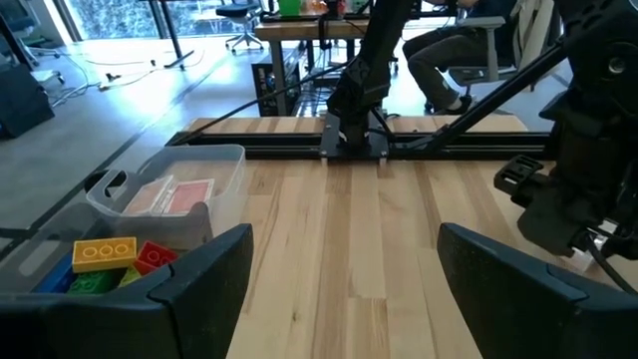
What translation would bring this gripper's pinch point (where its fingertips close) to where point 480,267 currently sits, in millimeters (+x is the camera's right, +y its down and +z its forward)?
(31, 3, -26)

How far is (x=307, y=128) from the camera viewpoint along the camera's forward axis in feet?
2.34

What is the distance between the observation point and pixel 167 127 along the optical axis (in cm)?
272.1

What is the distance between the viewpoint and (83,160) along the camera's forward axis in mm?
2365

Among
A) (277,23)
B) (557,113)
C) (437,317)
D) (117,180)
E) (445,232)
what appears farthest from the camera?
(277,23)

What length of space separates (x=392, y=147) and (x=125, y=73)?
4.40 m

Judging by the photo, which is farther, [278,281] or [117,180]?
[117,180]

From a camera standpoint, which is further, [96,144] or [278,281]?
[96,144]

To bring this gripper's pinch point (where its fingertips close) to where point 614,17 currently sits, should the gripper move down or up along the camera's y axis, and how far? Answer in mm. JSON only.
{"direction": "up", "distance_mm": 141}

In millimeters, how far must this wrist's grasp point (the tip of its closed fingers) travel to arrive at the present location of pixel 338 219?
370

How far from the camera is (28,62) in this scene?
141.76 inches

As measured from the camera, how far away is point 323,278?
39.5cm

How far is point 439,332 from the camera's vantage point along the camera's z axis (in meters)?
0.33

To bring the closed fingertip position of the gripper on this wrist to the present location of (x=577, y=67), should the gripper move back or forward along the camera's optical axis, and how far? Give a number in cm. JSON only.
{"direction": "forward", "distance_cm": 15.4}

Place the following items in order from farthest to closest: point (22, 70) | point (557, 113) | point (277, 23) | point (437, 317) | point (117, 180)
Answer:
point (22, 70), point (277, 23), point (117, 180), point (437, 317), point (557, 113)

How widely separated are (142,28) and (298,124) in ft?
16.23

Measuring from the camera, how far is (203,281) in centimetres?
7.0

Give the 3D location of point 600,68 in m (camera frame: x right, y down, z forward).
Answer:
(0.221, -0.090, 0.253)

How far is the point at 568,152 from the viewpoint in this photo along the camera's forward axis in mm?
300

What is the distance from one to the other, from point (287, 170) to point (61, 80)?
4468mm

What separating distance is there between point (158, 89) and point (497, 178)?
12.413ft

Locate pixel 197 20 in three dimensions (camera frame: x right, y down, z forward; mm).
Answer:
(-1706, -2242, 4435)

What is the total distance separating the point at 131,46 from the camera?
4.66 m

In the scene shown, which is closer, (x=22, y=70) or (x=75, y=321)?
(x=75, y=321)

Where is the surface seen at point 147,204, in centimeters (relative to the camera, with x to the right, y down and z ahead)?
(-27.1, 3.5, 49.9)

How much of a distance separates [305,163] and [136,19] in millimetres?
5101

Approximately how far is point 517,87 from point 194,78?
3.81 m
